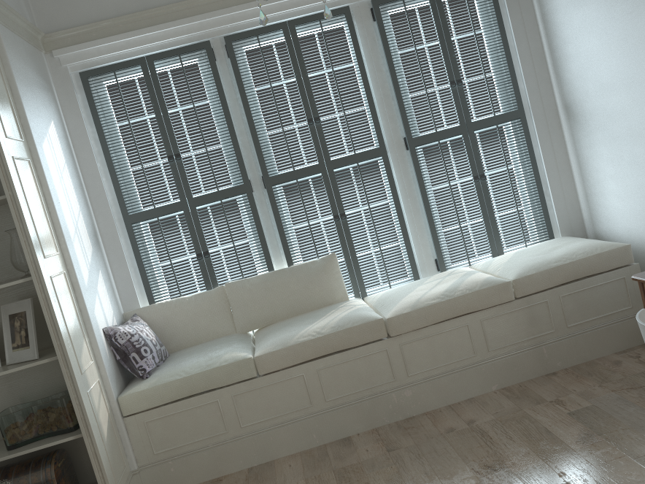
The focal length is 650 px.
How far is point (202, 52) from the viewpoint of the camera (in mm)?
4307

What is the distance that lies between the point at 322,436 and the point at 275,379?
1.42 feet

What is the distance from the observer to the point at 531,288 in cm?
382

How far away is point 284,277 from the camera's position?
4.31m

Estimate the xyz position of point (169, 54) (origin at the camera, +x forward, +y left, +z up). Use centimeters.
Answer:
(422, 100, 122)

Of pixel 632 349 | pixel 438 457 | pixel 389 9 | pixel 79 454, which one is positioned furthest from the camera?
pixel 389 9

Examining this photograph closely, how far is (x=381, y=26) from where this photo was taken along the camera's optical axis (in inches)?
172

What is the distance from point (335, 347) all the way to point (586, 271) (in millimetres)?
1562

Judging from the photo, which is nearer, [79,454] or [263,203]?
[79,454]

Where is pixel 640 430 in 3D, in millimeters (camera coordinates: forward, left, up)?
(2937, -1448, -856)

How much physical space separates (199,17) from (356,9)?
3.45 feet

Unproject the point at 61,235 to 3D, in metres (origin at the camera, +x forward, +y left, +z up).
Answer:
(3.48, 1.40, 0.04)

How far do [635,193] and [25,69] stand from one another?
143 inches

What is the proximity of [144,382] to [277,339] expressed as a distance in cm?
79

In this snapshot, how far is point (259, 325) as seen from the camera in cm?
427

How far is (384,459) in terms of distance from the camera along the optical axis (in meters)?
3.34

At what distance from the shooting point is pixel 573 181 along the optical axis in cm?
460

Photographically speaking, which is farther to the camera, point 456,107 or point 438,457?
point 456,107

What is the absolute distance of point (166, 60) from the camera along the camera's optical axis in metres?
4.29

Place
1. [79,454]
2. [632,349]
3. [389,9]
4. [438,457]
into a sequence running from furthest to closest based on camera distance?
[389,9]
[632,349]
[79,454]
[438,457]

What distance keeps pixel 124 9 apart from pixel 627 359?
149 inches

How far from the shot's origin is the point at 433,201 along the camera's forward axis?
14.8ft

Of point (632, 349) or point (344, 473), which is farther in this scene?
point (632, 349)
